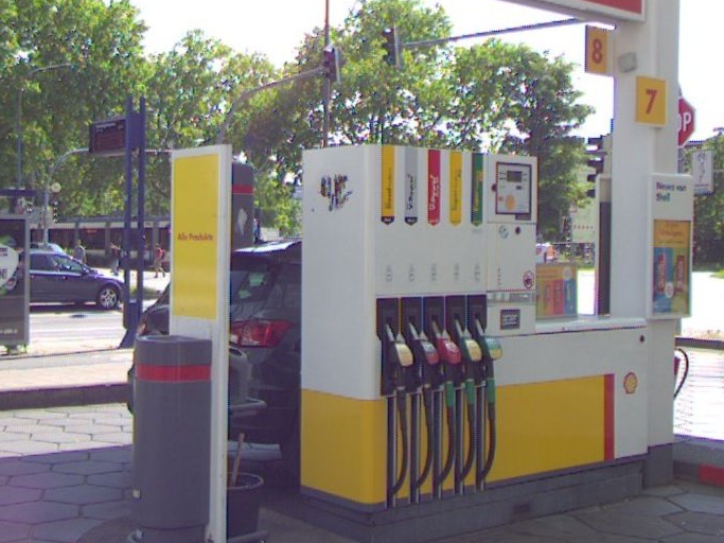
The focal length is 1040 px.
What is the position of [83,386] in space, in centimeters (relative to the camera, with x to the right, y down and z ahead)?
(-280, 112, 1022)

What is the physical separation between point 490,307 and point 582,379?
34.0 inches

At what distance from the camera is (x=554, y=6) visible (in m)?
6.66

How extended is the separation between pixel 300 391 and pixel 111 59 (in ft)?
183

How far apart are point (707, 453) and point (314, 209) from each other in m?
3.46

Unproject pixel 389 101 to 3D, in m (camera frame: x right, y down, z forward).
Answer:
(1.66, -11.26, 72.96)

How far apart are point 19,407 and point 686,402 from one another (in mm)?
6170

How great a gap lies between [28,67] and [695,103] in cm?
4089

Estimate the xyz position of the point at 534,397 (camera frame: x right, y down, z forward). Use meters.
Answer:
(0.92, 0.67, 6.05)

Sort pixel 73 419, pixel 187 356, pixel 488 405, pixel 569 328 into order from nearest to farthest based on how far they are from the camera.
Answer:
pixel 187 356 → pixel 488 405 → pixel 569 328 → pixel 73 419

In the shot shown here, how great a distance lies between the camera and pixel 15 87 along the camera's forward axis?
5152 centimetres

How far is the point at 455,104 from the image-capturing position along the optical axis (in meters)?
73.2

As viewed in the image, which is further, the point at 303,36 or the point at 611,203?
the point at 303,36

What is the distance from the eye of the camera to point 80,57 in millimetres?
54062

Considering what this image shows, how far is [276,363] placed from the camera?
599 cm

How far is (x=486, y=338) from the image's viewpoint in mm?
5579

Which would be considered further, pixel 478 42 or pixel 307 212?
pixel 478 42

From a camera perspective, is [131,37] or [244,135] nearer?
[131,37]

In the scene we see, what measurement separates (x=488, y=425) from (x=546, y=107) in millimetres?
67194

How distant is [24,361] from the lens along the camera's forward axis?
1288 centimetres

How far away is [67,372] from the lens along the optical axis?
11.5 metres

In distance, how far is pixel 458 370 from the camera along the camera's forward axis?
549 cm

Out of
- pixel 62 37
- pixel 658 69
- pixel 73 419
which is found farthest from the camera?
pixel 62 37
